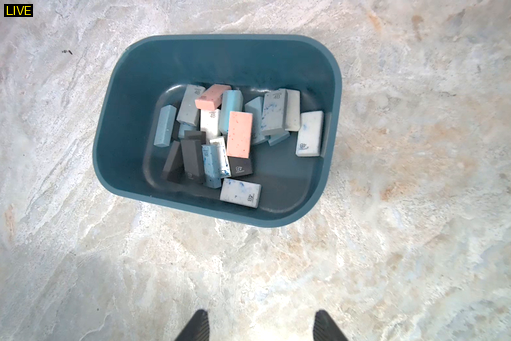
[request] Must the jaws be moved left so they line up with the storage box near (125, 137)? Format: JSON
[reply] {"value": true}
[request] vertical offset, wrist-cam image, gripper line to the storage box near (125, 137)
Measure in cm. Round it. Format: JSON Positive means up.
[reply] {"up_cm": 3}
